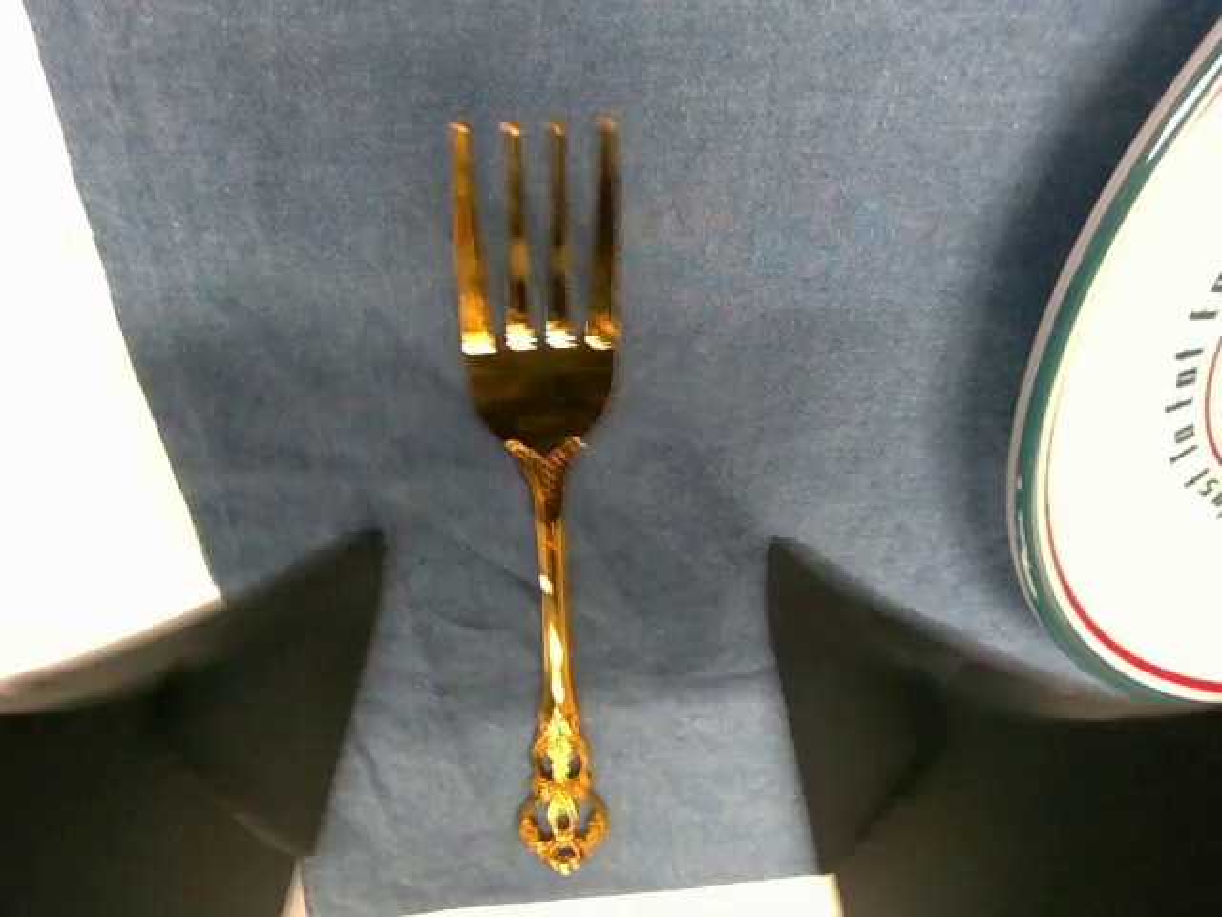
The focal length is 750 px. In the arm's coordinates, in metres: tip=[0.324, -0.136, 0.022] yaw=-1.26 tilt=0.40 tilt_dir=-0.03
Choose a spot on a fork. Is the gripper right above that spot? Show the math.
Fork: pixel (545, 480)
Spot straight below the gripper: (567, 535)
Gap right in the image ≈ -0.004 m
Gap up in the image ≈ 0.014 m
Image right, in the arm's axes = (cos(yaw), sin(yaw)) = (cos(-1.26), sin(-1.26)) = (0.306, -0.952)
Image up, in the arm's axes = (-sin(yaw), cos(yaw)) = (0.952, 0.306)
Move = gap right · image right + gap up · image up = -0.004 · (0.306, -0.952) + 0.014 · (0.952, 0.306) = (0.012, 0.008) m
Target = tip + move = (0.324, -0.136) + (0.012, 0.008) = (0.336, -0.128) m
Distance to move = √(0.012² + 0.008²) = 0.014 m
Lined up (within 0.02 m)? 0.014 < 0.02, so yes
